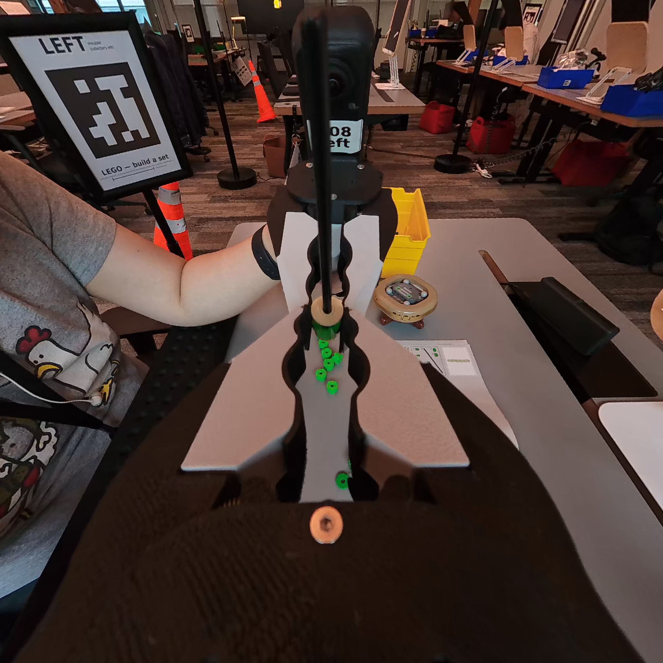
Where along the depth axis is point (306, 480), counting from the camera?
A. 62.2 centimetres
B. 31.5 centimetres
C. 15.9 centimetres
B. 31.5 centimetres
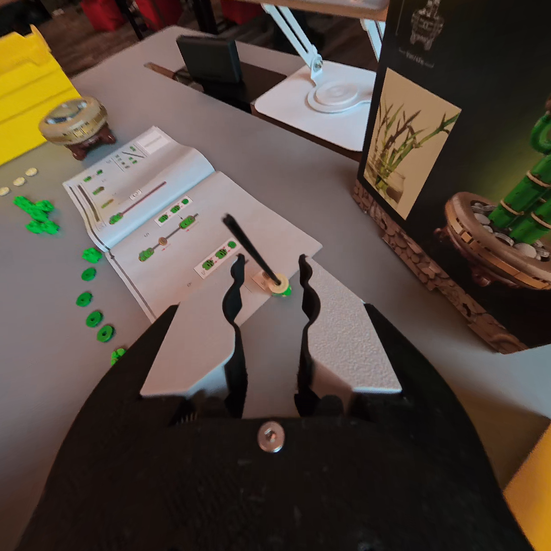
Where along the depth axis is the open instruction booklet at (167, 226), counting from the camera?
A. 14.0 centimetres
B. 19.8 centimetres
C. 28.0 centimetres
C. 28.0 centimetres
